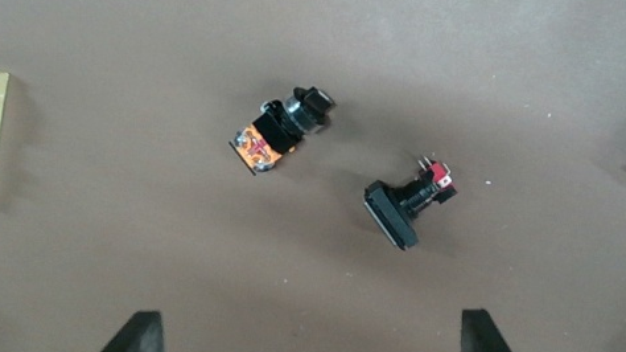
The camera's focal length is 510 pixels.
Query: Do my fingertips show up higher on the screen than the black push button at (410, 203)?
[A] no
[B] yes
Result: A
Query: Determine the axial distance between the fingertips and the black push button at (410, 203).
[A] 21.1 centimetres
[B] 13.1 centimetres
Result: A
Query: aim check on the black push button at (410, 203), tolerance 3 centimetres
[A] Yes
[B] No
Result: B
